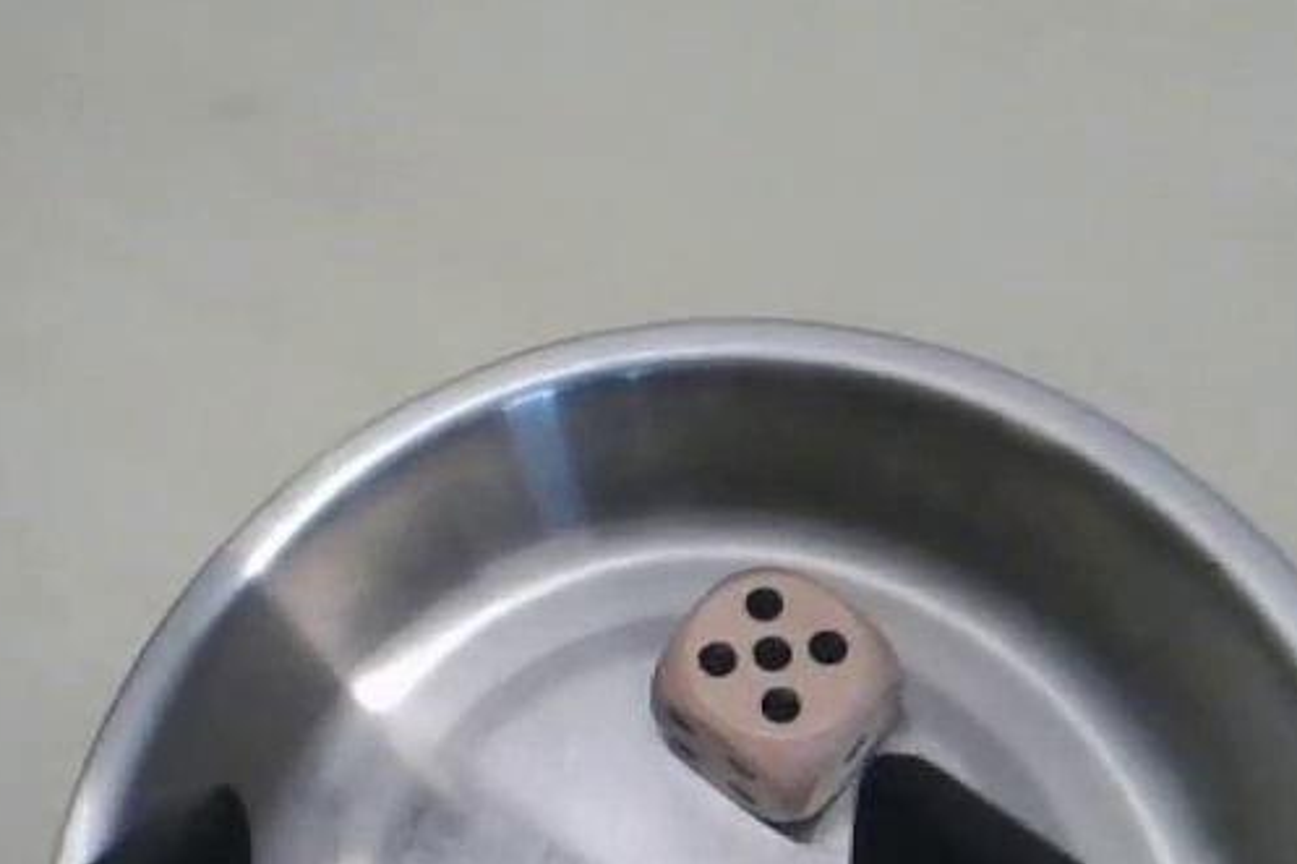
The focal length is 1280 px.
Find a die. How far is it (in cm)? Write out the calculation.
Position in the image: (776, 682)
Edge pixels: (706, 776), (846, 601)
Size in the image = √((846 - 706)² + (776 - 601)²) = 224 px
Actual size ≈ 3.6 cm
Distance = focal length × actual size / size in the image = 1280 × 3.6 / 224 = 20.6 cm
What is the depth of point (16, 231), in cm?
30.6
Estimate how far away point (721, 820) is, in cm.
21.3
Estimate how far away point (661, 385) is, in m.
0.213
